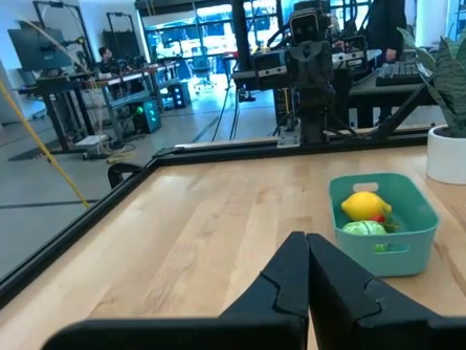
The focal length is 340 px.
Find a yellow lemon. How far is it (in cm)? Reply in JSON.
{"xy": [364, 205], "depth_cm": 41.4}
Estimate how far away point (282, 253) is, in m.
0.090
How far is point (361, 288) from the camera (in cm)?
6.9
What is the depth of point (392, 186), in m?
0.443
